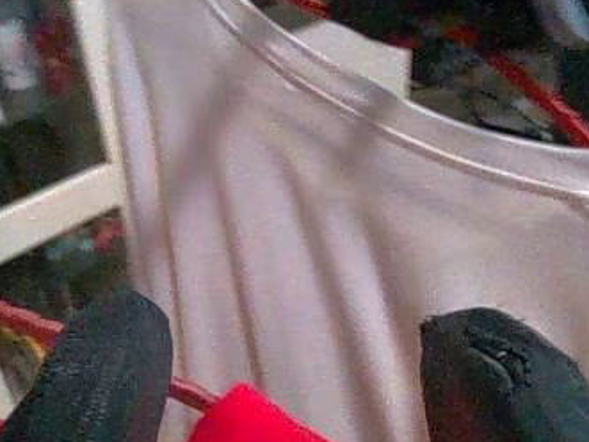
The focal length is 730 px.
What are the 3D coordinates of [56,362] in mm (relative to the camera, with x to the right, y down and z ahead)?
(-25, 15, 74)

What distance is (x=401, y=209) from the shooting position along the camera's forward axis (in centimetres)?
34.7

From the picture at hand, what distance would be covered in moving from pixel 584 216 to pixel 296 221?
0.13 m

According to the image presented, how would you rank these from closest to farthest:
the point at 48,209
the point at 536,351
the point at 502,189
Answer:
the point at 536,351, the point at 502,189, the point at 48,209

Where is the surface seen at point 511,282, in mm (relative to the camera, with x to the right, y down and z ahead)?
(99, 29, 342)

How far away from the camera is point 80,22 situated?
2.816 feet

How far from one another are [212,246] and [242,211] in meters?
0.03

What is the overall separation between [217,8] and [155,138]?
73 mm

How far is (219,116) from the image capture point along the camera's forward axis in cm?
36.9

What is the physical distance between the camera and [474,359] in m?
0.08

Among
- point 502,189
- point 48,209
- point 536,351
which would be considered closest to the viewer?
point 536,351

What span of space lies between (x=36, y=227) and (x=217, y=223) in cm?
59.7

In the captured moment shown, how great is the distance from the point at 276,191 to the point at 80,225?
2.224 ft

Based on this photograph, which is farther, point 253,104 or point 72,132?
point 72,132

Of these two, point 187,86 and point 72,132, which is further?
point 72,132

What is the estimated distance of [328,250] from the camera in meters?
0.35

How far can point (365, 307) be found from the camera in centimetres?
34.5

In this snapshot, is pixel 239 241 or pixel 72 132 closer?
pixel 239 241

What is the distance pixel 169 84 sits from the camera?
377 mm

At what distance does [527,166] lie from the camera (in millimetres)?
328

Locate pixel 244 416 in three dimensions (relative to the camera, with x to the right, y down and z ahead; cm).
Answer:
(-1.4, 5.3, 19.3)

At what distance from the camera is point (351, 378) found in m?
0.35

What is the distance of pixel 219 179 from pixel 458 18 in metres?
0.14
